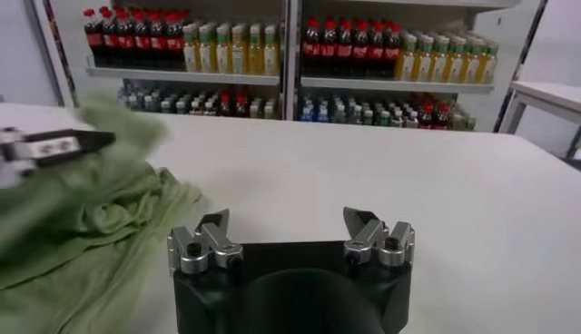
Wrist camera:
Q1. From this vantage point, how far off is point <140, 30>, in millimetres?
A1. 1302 millimetres

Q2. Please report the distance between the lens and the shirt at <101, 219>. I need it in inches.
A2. 11.9 inches

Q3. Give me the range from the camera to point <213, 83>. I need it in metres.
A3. 1.598 metres

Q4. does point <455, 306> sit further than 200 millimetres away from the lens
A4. yep

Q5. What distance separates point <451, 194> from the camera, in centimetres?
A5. 39.9 centimetres

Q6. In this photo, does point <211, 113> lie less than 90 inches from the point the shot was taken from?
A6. yep

